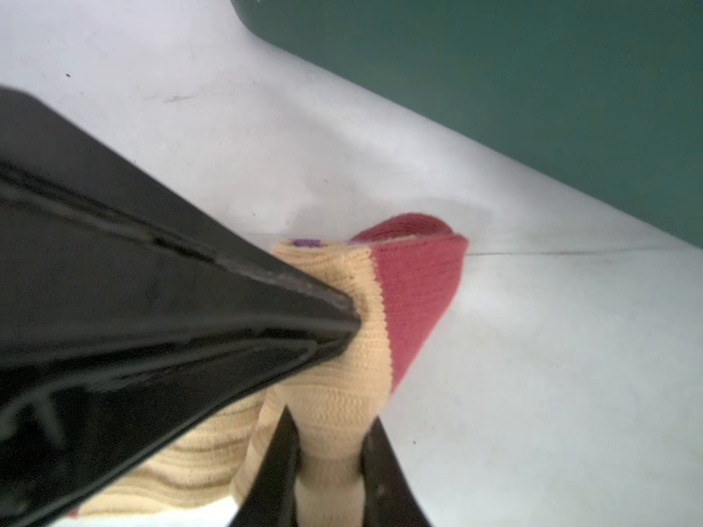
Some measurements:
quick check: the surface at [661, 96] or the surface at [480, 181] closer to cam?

surface at [661, 96]

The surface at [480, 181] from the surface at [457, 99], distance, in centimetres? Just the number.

3.5

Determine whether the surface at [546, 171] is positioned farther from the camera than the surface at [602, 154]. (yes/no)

yes

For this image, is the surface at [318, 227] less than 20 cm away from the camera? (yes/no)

yes

